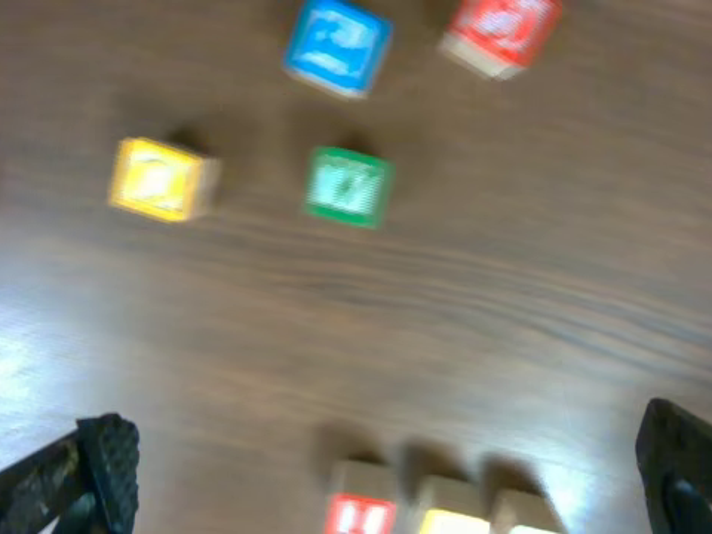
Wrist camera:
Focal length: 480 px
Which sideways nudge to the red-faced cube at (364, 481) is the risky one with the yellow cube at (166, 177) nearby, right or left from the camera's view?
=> left
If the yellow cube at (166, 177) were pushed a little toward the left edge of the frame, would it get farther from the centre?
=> yes
